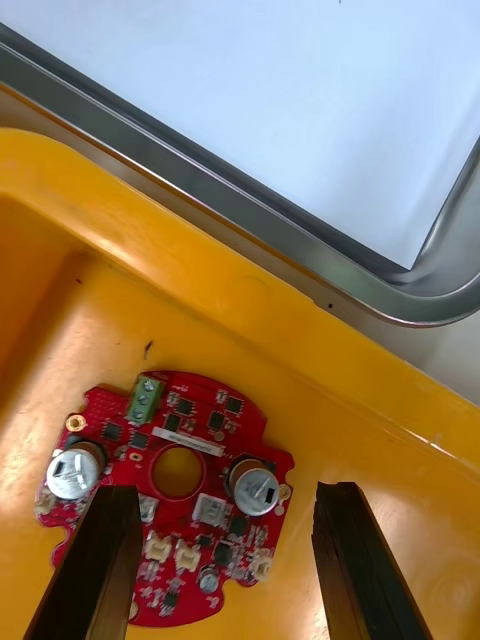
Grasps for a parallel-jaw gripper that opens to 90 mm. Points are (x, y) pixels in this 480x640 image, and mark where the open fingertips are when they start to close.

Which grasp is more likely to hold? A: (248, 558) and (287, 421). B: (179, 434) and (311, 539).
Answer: B

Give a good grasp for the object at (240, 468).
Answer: [[200, 476], [299, 489]]

